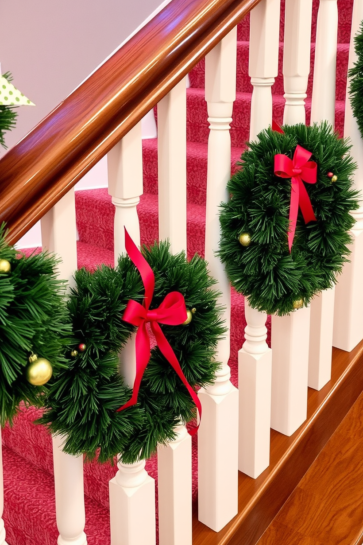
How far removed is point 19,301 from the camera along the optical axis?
2.15 ft

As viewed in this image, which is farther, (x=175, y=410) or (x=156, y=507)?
(x=156, y=507)

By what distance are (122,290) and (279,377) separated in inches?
23.1

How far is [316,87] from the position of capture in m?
1.32

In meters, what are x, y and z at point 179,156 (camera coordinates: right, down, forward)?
(0.00, -0.18, 0.99)

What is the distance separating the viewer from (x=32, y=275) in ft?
2.24

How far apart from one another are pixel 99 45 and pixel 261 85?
1538 mm

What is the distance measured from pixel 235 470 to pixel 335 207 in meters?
0.54

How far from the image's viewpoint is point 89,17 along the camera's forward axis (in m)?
2.44

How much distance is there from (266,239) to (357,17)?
1.99 ft

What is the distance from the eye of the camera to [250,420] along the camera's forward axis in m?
1.27

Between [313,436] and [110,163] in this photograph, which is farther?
[313,436]

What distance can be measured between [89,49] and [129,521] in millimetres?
1944

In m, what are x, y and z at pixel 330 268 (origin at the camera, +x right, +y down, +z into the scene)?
(0.27, -0.01, 1.16)

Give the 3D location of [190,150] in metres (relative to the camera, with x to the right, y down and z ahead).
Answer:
(0.03, -0.39, 2.03)

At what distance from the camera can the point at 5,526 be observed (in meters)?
1.42

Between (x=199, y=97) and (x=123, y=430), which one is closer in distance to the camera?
(x=123, y=430)

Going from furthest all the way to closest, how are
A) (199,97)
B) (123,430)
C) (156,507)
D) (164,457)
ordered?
(199,97) > (156,507) > (164,457) > (123,430)

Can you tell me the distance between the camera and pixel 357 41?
1.29m

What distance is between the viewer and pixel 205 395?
3.86 feet

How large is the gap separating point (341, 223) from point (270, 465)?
0.54 m

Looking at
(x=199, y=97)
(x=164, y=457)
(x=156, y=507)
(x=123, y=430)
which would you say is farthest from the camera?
(x=199, y=97)

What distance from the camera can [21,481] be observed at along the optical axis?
4.72ft
